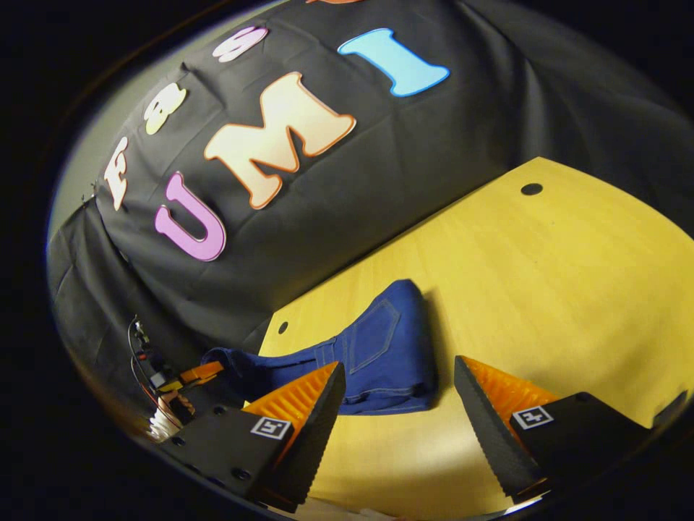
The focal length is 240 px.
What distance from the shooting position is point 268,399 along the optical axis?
96mm

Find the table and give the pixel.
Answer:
(545, 275)

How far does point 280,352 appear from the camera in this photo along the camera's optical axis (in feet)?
1.89

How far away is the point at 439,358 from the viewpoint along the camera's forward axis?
274 millimetres

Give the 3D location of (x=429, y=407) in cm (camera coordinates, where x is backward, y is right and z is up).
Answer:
(-22.3, 9.3, -21.1)

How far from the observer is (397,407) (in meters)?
0.24

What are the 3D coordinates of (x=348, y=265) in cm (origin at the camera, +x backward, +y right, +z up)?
(-69.6, 0.5, -1.6)

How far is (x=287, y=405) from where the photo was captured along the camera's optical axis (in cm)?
9.2

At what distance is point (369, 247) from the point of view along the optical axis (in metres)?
0.66

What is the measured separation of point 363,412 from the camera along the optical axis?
10.72 inches

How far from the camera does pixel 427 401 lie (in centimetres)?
22.4

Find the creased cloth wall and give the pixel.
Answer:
[436,145]
